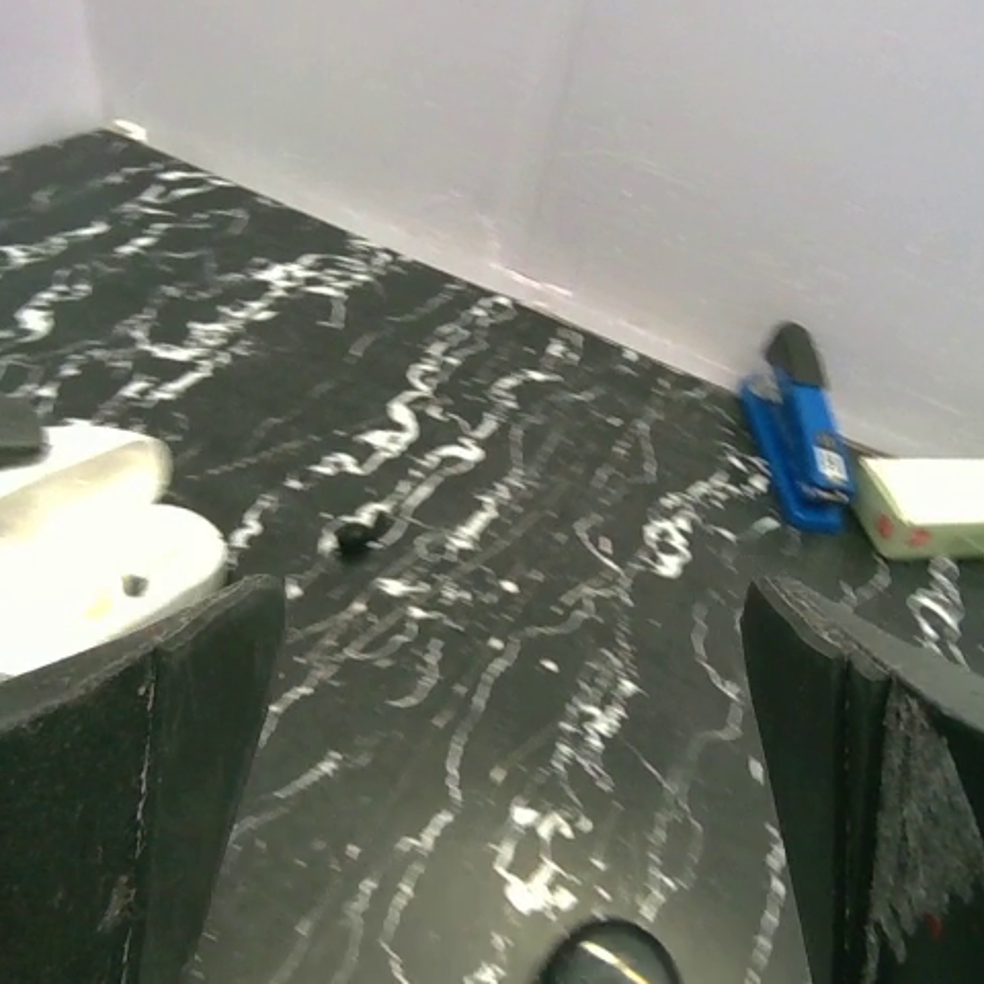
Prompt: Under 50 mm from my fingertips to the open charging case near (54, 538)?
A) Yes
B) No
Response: B

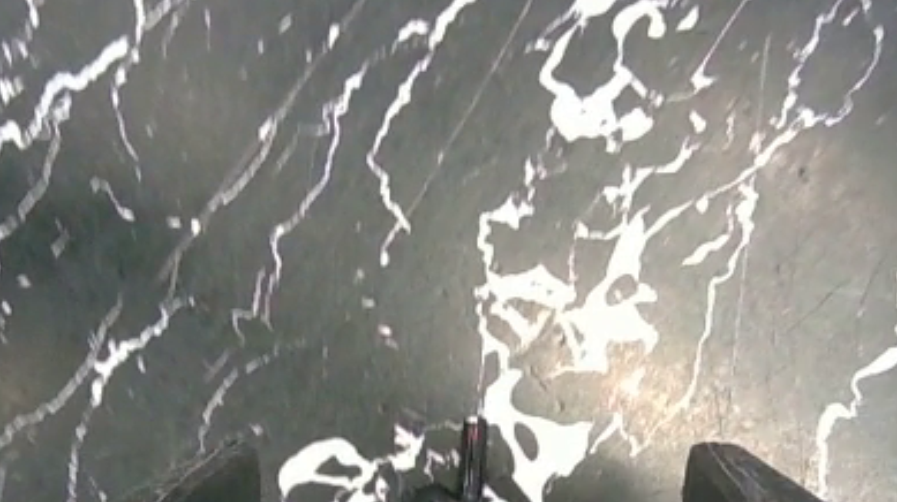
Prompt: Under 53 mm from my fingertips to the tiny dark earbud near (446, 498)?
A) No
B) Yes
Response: A

